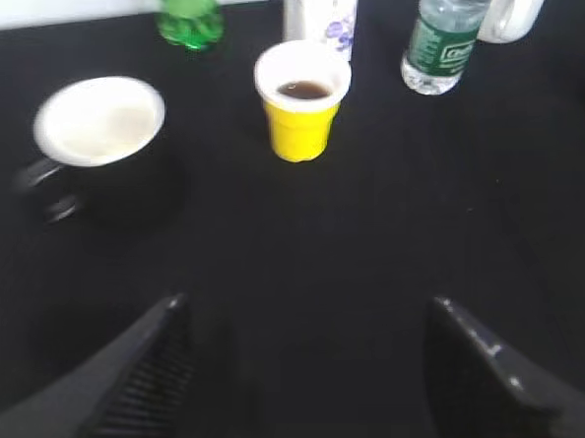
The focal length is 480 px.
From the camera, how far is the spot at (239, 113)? around 0.459 metres
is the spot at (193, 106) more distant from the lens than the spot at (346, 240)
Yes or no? yes
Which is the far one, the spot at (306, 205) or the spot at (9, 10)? the spot at (9, 10)
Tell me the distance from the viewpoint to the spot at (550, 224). around 0.402 metres
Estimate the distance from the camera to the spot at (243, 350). around 0.342 metres
